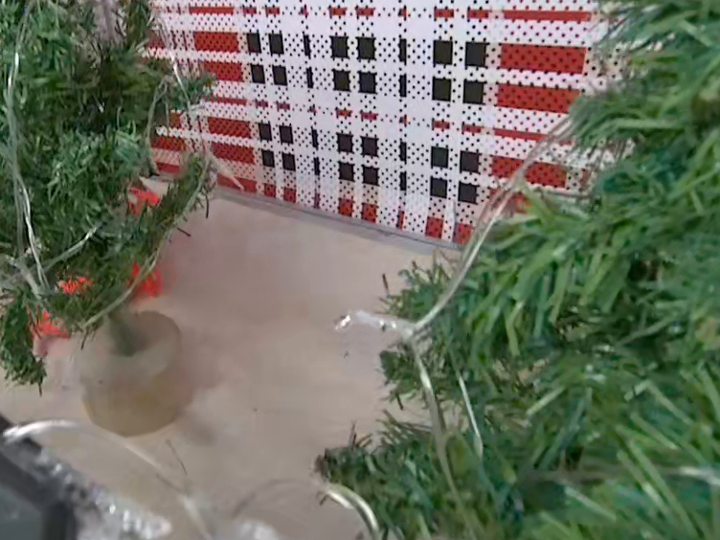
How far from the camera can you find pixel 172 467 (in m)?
0.47

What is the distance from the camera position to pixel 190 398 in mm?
522

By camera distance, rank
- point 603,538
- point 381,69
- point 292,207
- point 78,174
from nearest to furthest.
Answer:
point 603,538
point 78,174
point 381,69
point 292,207

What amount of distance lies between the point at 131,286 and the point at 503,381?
0.23 m

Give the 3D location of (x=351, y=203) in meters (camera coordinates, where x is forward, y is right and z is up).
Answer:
(0.799, -0.018, 0.074)

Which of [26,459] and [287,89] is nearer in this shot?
[26,459]

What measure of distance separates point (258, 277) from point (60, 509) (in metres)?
0.60

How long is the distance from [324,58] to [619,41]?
51.8 cm

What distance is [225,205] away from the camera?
79.1 centimetres

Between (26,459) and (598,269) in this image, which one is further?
(598,269)

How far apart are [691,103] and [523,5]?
452mm

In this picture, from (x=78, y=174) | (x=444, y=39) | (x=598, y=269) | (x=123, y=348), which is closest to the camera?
(x=598, y=269)

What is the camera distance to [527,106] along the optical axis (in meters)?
0.65

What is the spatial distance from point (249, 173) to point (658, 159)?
2.260 ft

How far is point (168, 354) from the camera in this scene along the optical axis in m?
0.49

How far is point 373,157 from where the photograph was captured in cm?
75.2

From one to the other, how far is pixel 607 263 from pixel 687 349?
0.03 m

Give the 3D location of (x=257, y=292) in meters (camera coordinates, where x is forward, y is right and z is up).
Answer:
(0.648, -0.107, -0.021)

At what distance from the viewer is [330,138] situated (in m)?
0.77

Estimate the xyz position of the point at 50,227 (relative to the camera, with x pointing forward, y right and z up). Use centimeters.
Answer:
(34.3, -17.8, 2.4)

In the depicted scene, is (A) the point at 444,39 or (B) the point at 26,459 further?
(A) the point at 444,39

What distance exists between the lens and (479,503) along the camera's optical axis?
0.21 m

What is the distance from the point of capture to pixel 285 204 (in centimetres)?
84.3
